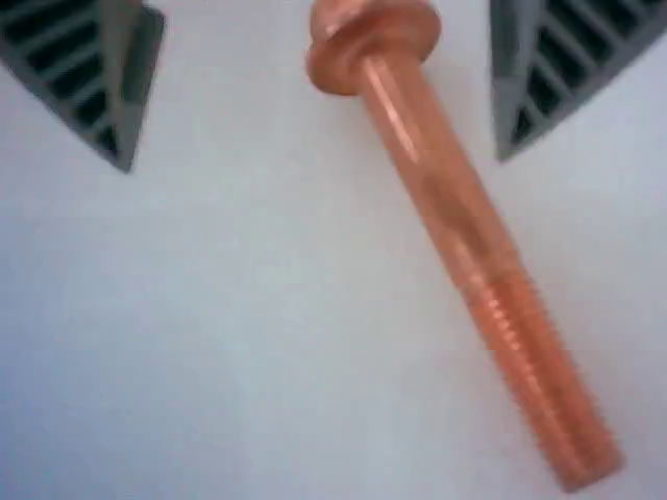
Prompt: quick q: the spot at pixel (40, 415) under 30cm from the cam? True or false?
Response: True

